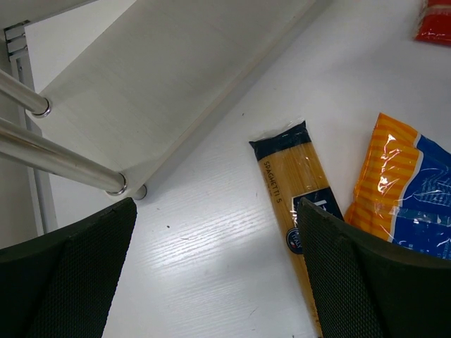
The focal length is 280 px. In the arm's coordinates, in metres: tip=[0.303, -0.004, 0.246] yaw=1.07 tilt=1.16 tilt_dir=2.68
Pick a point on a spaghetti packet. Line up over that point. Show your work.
Spaghetti packet: pixel (289, 162)
Where the gripper would land: (239, 231)
Gap right in the picture ≈ 0.067 m
Gap up in the picture ≈ 0.087 m
Picture right, in the arm's axes = (cos(yaw), sin(yaw)) = (cos(1.07), sin(1.07)) = (0.480, 0.877)
Picture up, in the arm's axes = (-sin(yaw), cos(yaw)) = (-0.877, 0.480)
Move = gap right × picture right + gap up × picture up = 0.067 × (0.480, 0.877) + 0.087 × (-0.877, 0.480) = (-0.044, 0.101) m
Goal = tip + move = (0.303, -0.004) + (-0.044, 0.101) = (0.259, 0.097) m
Length of the move = √((-0.044)² + 0.101²) = 0.110 m
Lined up before moving (within 0.02 m)? 0.110 ≥ 0.02, so no
